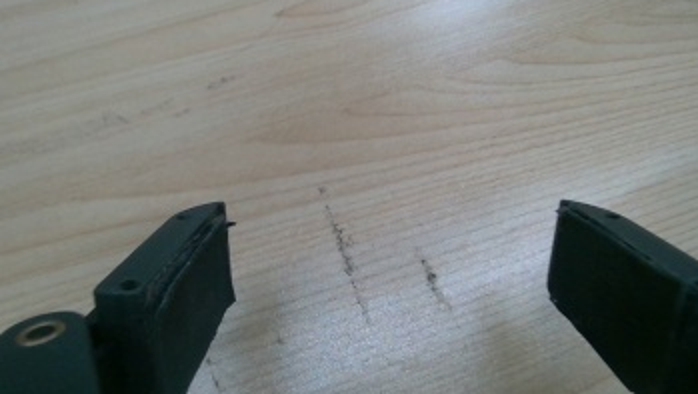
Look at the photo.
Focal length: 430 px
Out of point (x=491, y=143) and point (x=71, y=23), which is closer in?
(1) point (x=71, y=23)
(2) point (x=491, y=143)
(2) point (x=491, y=143)
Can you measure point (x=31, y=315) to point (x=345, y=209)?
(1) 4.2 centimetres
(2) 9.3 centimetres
(2) 9.3 centimetres
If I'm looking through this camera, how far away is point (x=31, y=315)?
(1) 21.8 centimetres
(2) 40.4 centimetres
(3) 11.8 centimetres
(3) 11.8 centimetres
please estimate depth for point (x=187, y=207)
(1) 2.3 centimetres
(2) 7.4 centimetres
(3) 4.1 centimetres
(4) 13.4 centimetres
(4) 13.4 centimetres
